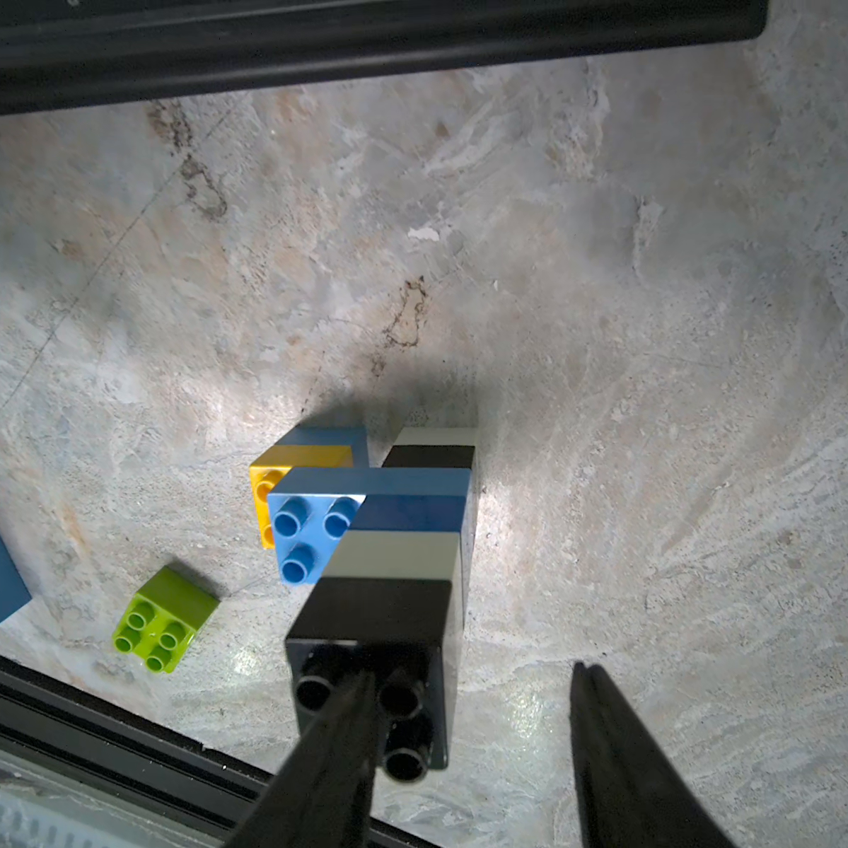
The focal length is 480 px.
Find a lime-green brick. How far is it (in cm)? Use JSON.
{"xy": [167, 611], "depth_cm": 22.0}
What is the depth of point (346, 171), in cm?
17.3
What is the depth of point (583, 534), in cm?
22.0
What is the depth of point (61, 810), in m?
0.29
